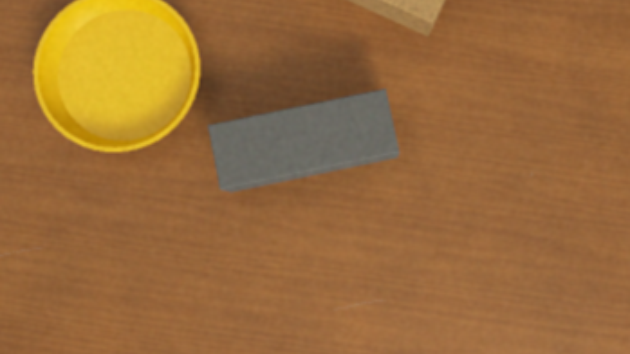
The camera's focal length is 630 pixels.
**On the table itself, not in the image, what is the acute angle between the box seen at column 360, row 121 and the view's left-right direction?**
11°

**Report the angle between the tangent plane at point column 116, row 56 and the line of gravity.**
90°

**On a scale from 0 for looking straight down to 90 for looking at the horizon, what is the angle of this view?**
7°

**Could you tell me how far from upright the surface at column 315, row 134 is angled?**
90°

